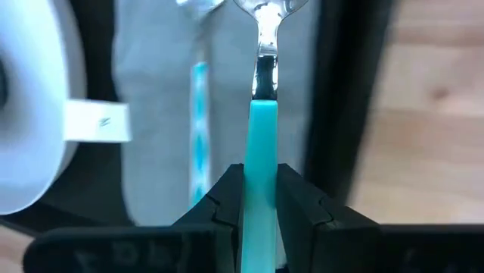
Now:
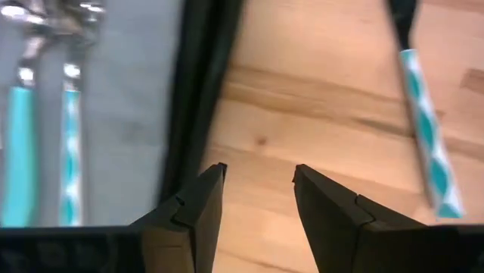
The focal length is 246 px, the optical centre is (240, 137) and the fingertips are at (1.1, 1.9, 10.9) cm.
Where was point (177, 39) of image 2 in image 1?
out of view
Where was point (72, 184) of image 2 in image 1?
[203, 170]
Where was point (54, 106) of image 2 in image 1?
[182, 87]
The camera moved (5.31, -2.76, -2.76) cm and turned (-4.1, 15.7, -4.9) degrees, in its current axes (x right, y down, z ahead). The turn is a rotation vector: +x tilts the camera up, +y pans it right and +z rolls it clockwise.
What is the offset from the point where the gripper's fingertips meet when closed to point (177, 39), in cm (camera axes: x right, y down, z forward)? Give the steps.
Same point in image 1: out of view, so can't triangulate
Estimated depth ~ 15.8 cm
Right of the camera = (x - centre x) * depth / focal length = (177 - 240) * 15.8 / 246 = -4.0 cm
Down from the camera = (y - centre y) * depth / focal length = (39 - 137) * 15.8 / 246 = -6.3 cm
From the fingertips = (right, down, depth) - fingertips = (-4.0, -6.3, 15.8) - (1.1, 1.9, 10.9) = (-5.1, -8.2, 4.9) cm
Would the fingertips close on that exact spot? no
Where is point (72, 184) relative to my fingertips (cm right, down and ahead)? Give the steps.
Same point in image 1: (203, 170)
Lens distortion: small
Without the rotation = (203, 170) rotated by (4.1, -15.7, 4.9) degrees = (128, 148)
Disparity in x = 128 - 72 = 56 px
Pixels from centre = 128 - 240 = -112 px
Depth = (focal length * move right - pixels from centre * move ahead) / disparity = (246 * 5.31 - (-112) * (-2.76)) / 56 = (1306.26 - 309.12) / 56 = 997.14 / 56 = 17.8 cm
Right of the camera = (x - centre x) * depth / focal length = (72 - 240) * 17.8 / 246 = -12.2 cm
Down from the camera = (y - centre y) * depth / focal length = (184 - 137) * 17.8 / 246 = 3.4 cm
From the fingertips = (right, down, depth) - fingertips = (-12.2, 3.4, 17.8) - (1.1, 1.9, 10.9) = (-13.3, 1.5, 6.9) cm
Would the fingertips close on that exact spot? no
